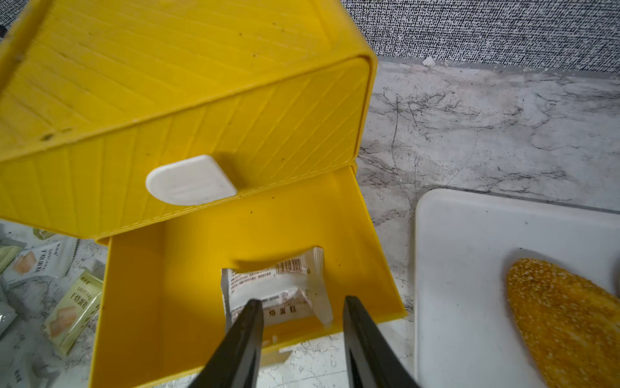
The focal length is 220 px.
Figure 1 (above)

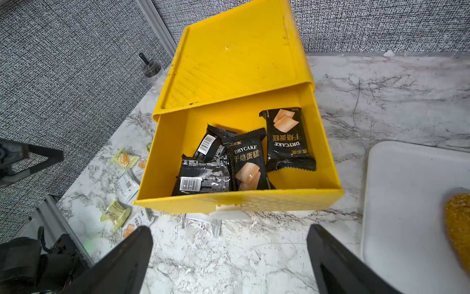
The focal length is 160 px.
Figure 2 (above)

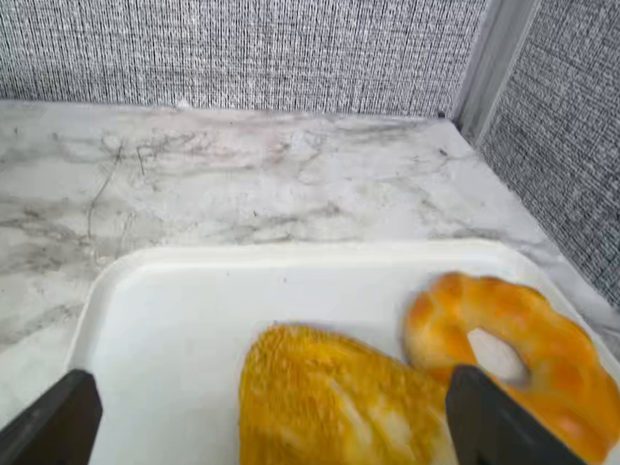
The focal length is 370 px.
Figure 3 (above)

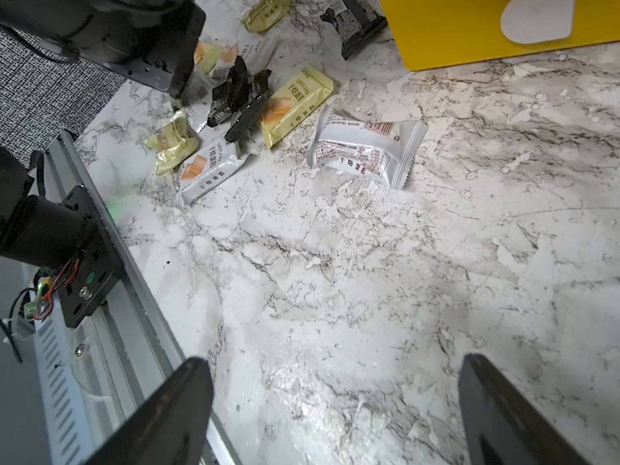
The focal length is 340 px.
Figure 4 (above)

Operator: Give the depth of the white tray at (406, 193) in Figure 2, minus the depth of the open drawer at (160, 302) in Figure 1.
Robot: 3.2 inches
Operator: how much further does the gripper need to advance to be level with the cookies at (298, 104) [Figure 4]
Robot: Around 10.1 inches
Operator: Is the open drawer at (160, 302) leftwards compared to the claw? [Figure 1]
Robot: Yes
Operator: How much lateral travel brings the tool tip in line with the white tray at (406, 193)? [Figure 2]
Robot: Right by 11.3 inches
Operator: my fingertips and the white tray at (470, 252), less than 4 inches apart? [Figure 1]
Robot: No
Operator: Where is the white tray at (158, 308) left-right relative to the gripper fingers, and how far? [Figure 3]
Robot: Left by 2.9 inches
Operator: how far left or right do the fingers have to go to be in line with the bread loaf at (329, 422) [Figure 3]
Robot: Right by 0.8 inches
